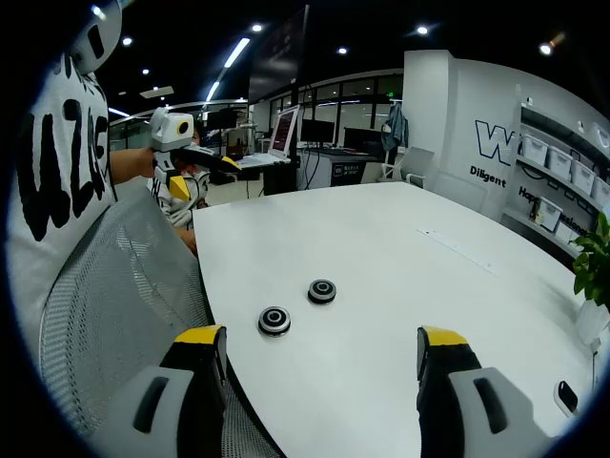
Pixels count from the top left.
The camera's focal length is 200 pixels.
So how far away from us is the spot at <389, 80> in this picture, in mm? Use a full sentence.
Seen from the camera, the spot at <389, 80> lies at a depth of 2675 mm.
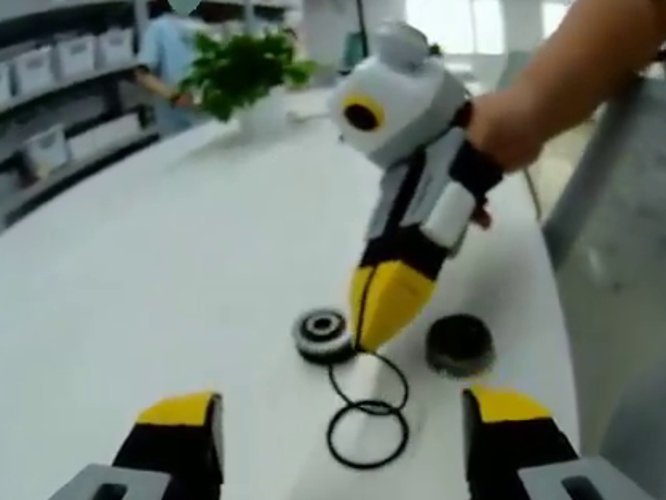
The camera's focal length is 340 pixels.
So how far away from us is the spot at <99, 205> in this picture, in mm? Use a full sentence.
Seen from the camera, the spot at <99, 205> lies at a depth of 613 mm.
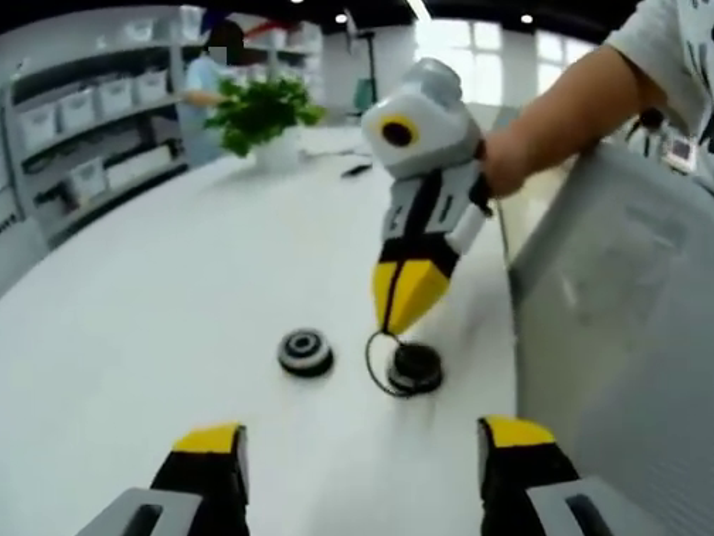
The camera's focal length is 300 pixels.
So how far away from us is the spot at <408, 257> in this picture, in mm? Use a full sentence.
Seen from the camera, the spot at <408, 257> lies at a depth of 197 mm.
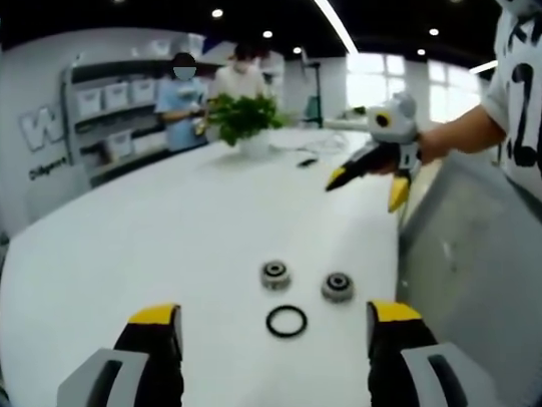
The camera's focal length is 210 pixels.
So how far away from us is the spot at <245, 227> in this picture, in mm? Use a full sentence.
Seen from the camera, the spot at <245, 227> lies at a depth of 420 mm.
